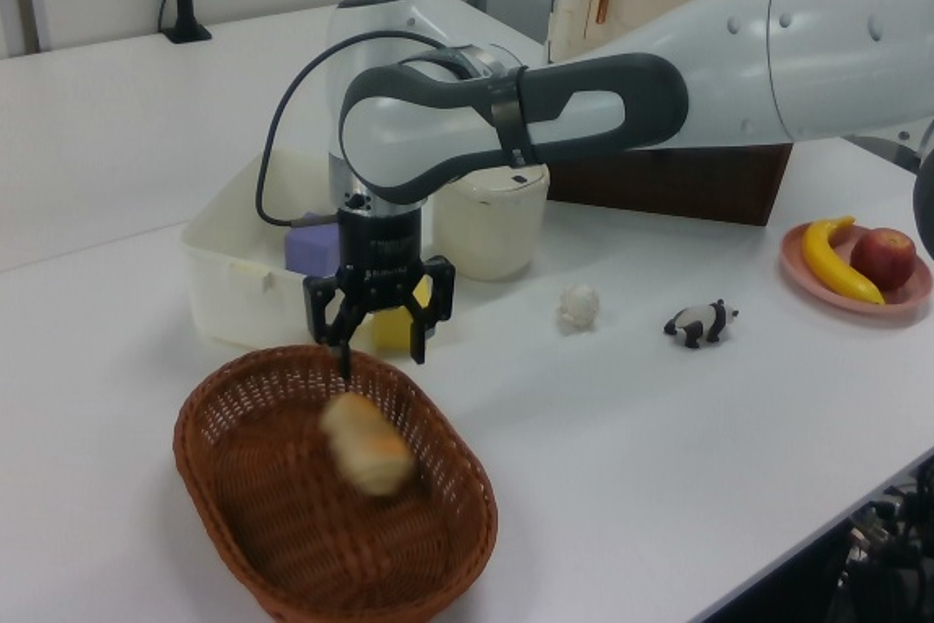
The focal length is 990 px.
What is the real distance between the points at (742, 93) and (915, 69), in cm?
9.8
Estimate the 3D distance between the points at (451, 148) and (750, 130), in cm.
19.7
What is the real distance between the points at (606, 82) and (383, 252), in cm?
30.6
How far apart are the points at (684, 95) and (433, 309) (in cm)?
39.9
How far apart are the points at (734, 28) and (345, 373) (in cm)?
48.9
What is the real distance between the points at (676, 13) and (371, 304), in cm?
39.6
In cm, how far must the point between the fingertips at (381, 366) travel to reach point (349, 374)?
3.8
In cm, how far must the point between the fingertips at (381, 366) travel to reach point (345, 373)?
4.1
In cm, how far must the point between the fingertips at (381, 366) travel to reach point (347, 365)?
4.2
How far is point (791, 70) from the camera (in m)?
0.597
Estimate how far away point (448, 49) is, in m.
0.765
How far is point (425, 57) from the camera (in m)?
0.739
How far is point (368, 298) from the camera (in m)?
0.893
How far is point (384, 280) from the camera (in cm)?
90.2
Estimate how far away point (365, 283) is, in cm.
89.5
